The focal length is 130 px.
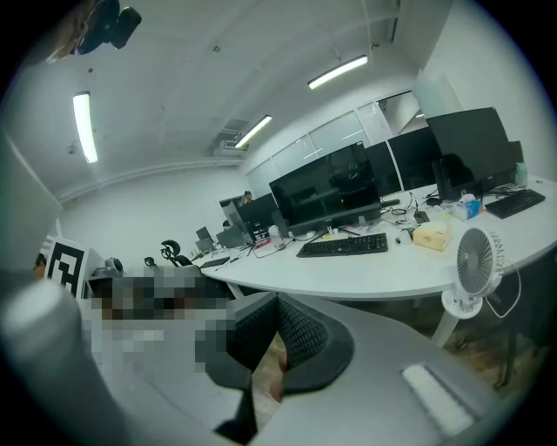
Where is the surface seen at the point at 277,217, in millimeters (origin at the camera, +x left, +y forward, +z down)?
(9, 1116, -71)

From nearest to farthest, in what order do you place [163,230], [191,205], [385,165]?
[385,165] < [163,230] < [191,205]

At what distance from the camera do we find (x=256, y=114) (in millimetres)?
2932

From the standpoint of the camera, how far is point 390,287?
28.0cm

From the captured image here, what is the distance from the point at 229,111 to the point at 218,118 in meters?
0.300

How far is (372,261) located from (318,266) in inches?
8.90

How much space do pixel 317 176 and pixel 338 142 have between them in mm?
2617

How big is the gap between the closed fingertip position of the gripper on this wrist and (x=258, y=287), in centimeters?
58.1

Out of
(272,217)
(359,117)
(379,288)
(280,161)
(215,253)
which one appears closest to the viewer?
(379,288)

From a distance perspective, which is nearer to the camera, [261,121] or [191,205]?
[261,121]

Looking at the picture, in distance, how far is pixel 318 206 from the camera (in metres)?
0.774

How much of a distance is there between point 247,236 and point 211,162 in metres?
3.228

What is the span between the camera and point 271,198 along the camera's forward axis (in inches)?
62.43

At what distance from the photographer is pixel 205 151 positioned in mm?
3316

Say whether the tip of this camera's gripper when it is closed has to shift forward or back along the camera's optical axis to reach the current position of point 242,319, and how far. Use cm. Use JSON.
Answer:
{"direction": "back", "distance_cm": 4.1}

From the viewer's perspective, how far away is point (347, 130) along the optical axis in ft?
7.466

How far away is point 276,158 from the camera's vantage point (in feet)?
11.291

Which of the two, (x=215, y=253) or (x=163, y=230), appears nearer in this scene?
(x=215, y=253)

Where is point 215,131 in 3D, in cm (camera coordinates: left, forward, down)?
(162.8, 279.8, -245.7)

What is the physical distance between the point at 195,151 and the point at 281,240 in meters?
3.886

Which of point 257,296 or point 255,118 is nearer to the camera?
point 257,296

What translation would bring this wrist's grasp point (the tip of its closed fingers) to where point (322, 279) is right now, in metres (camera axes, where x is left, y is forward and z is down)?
(-0.172, 0.352, 0.146)

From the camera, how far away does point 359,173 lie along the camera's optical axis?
1.937ft

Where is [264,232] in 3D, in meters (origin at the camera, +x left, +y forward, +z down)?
(0.174, 1.617, 0.079)

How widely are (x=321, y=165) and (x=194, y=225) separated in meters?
3.271

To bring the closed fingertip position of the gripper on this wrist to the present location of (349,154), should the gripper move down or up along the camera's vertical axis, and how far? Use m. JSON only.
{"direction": "up", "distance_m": 0.418}

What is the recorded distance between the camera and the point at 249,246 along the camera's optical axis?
53.92 inches
